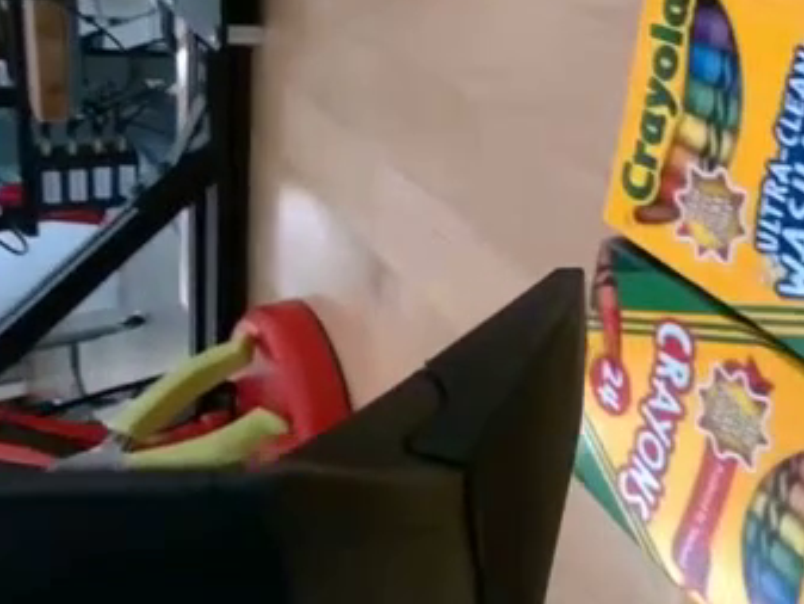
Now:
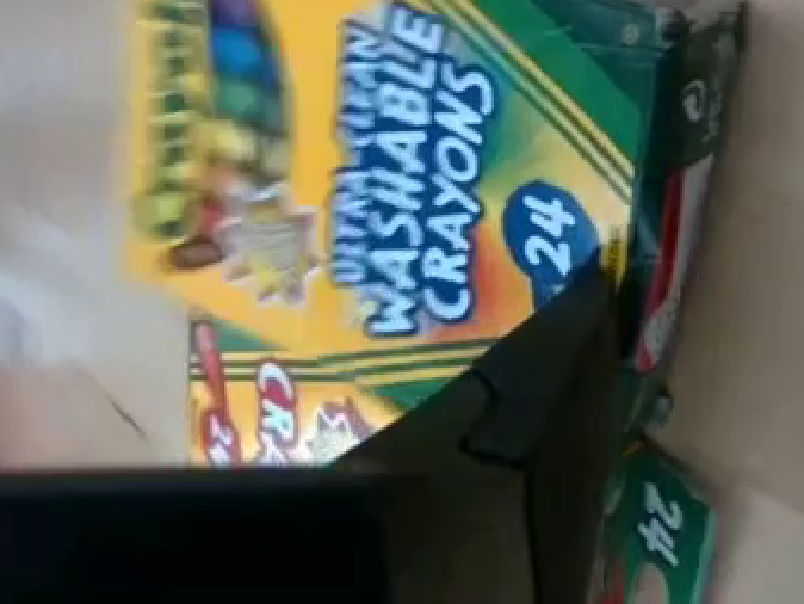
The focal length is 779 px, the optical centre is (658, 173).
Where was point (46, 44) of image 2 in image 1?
[438, 44]
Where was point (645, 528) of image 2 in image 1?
out of view
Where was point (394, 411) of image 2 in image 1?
[795, 370]
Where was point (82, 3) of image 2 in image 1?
[476, 14]
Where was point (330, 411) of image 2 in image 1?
[729, 367]
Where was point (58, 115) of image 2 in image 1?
[441, 103]
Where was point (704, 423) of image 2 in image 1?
out of view
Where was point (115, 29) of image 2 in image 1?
[505, 36]
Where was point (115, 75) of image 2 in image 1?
[500, 73]
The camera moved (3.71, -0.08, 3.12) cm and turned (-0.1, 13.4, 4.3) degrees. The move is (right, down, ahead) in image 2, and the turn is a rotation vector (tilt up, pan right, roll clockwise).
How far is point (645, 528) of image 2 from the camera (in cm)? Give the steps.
In image 1: out of view, so can't triangulate
Depth by eye ≈ 13.6 cm
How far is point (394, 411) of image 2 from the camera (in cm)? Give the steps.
In image 1: (795, 370)
Lens distortion: small
Corrected for the turn = (795, 370) rotated by (0.1, -13.4, -4.3) degrees = (626, 362)
Parallax in x = 626 - 394 = 232 px
Pixels from centre = 626 - 658 = -32 px
Depth = (focal length · move right - pixels from centre · move ahead) / parallax = (779 · 3.71 - (-32) · 3.12) / 232 = (2890.09 - (-99.84)) / 232 = 2989.93 / 232 = 12.9 cm
